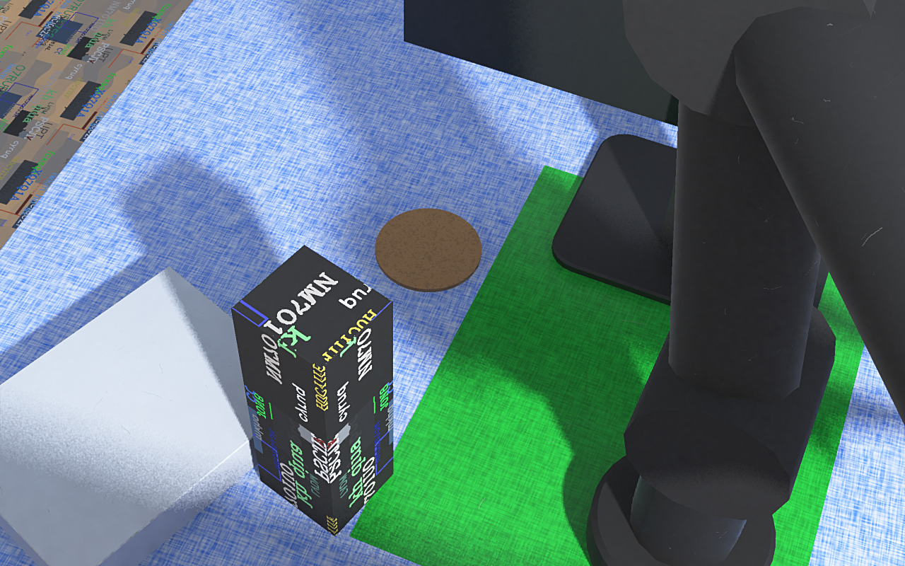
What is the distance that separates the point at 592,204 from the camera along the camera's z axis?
1037mm

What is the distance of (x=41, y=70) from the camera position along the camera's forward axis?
7.257 ft

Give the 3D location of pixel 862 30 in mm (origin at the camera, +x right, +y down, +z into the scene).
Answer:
(146, -90, 433)

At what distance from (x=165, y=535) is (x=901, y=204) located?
58.0 centimetres

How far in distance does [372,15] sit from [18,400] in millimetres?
537

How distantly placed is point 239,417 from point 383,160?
310 millimetres

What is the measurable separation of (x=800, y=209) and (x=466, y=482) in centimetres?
46.6

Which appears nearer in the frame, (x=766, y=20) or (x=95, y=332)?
(x=766, y=20)

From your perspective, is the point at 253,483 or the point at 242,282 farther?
the point at 242,282

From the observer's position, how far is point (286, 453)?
31.52 inches

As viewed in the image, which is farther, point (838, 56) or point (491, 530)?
point (491, 530)

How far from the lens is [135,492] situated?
81.8cm

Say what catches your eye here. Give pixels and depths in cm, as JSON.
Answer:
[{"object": "coaster", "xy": [428, 250], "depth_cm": 100.6}]

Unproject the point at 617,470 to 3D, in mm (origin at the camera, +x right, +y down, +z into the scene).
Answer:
(115, 131, 844)

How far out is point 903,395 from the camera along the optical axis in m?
0.418

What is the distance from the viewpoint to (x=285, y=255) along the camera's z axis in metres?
1.002

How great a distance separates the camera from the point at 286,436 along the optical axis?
0.783 metres

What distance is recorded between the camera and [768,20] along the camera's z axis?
0.451m
